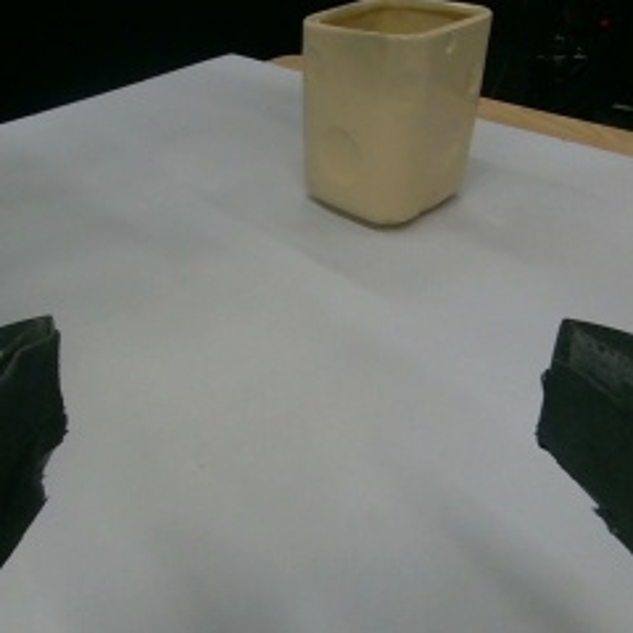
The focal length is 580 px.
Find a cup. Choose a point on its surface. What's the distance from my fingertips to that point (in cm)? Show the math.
Where the fingertips would meet: pixel (287, 349), depth ≈ 11.2 cm
Cup: pixel (396, 106), depth ≈ 29.1 cm
Ahead = object depth - fingertip depth = 29.1 - 11.2 = 17.9 cm
Right of the fingertips ≈ 7.0 cm
Down from the fingertips ≈ -11.3 cm
Distance = sqrt(ahead^2 + right^2 + down^2) = sqrt(17.9^2 + 7.0^2 + (-11.3)^2) = 22.3 cm
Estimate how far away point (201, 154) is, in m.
0.451
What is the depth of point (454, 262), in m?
0.311
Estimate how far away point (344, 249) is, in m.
0.331
